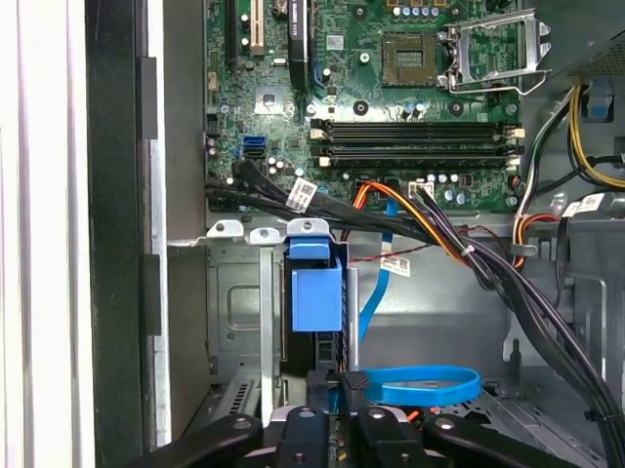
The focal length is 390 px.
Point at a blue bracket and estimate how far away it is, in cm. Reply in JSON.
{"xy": [315, 285], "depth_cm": 16.3}
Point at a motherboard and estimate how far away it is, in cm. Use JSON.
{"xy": [326, 92], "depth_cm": 30.3}
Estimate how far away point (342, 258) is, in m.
0.176
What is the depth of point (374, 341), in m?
0.326
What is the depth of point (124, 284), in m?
0.145
